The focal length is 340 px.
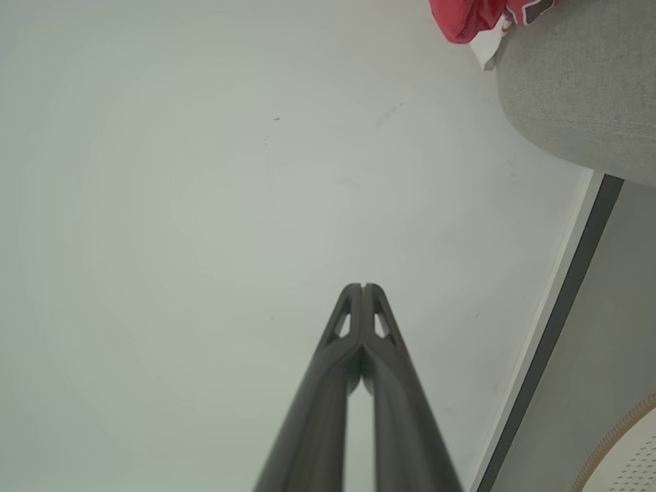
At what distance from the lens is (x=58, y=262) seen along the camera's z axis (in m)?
0.63

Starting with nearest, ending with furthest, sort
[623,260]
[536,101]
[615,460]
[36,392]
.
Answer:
[536,101] → [615,460] → [623,260] → [36,392]

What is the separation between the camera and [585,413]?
546 mm

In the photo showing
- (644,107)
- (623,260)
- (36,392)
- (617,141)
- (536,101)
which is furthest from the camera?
(36,392)

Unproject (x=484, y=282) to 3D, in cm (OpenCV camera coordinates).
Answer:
(30.3, 7.0, 61.1)

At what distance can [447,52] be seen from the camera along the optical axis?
478 millimetres

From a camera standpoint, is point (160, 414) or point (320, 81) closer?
point (320, 81)

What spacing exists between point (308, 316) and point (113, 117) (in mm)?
450

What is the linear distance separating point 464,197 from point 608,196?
10.34 inches

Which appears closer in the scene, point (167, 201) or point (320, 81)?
point (320, 81)

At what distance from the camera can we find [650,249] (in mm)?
463

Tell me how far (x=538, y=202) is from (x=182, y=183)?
60.4 cm

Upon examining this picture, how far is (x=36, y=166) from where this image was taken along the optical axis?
56.6cm

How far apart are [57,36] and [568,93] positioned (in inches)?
25.06

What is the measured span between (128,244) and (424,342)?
58.7 cm

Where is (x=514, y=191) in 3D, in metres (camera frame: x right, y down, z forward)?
(0.320, -0.095, 0.546)

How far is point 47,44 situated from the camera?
19.70 inches

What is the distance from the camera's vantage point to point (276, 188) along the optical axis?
56.5 cm

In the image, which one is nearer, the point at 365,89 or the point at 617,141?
the point at 617,141

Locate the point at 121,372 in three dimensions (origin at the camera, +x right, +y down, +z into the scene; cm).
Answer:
(-44.0, 27.1, 72.5)

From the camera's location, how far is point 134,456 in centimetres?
83.0

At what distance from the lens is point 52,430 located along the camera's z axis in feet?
2.63

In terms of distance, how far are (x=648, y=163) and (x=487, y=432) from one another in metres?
0.81
